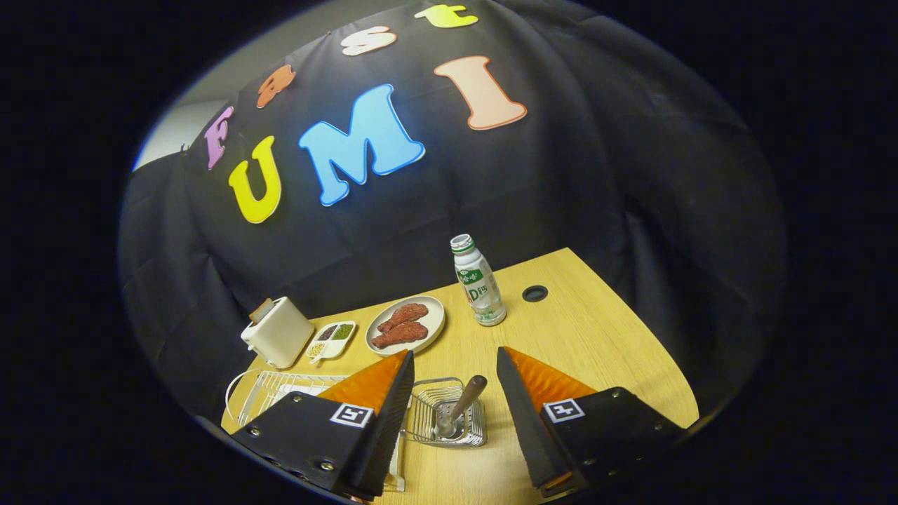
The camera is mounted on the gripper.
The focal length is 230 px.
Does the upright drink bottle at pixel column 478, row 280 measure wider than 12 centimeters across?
Nope
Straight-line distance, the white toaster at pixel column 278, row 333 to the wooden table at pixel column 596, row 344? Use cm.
73.8
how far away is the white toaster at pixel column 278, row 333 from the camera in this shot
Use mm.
470
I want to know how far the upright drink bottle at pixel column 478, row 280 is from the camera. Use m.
0.355
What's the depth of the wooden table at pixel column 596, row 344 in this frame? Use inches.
10.6
